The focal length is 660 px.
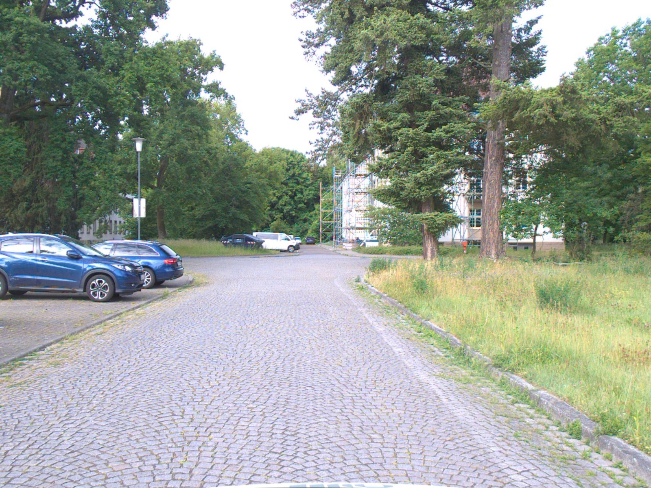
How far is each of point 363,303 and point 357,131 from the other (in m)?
13.6

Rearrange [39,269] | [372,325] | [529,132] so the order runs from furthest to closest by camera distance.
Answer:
1. [529,132]
2. [39,269]
3. [372,325]

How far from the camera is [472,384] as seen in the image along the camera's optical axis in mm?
7514

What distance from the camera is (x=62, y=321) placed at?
12481 mm

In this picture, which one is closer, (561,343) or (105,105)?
(561,343)

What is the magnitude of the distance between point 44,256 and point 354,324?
8.43m

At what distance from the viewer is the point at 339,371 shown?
770cm

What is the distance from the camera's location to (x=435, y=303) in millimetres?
13762

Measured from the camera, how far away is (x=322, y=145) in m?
32.6

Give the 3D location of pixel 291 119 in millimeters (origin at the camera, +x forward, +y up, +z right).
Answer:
(33240, 6020, -1746)

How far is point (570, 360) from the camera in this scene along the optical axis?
730 centimetres

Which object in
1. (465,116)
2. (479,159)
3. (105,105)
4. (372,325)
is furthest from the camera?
(105,105)

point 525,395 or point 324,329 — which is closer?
point 525,395

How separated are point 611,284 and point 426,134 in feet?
43.9

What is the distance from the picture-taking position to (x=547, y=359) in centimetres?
759

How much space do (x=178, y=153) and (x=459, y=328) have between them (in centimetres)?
6078

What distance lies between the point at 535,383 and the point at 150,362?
4468 millimetres

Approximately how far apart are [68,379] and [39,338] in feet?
11.8

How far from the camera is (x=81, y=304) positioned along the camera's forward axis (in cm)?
1545

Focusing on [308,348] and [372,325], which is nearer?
[308,348]

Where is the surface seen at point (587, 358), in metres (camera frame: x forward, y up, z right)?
(7.19, -1.18, 2.82)

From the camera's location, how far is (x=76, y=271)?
1590cm

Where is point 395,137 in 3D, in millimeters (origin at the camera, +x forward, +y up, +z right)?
(27833, 4298, 2946)
